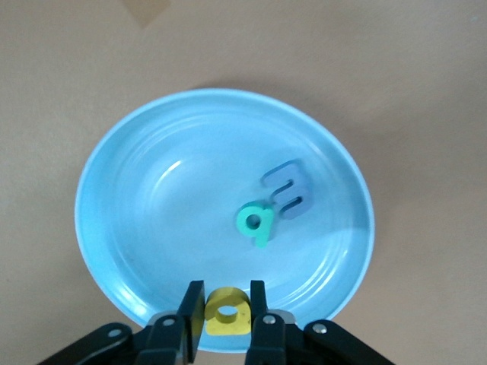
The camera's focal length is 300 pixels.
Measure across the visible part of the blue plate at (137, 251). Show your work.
True span ≈ 19.0 cm
Edges: (74, 206), (372, 209)
Span in pixels = √((372 − 74)² + (209 − 206)²) = 298 px
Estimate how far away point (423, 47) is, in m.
0.169
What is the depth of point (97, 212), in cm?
20.0
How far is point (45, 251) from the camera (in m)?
0.237
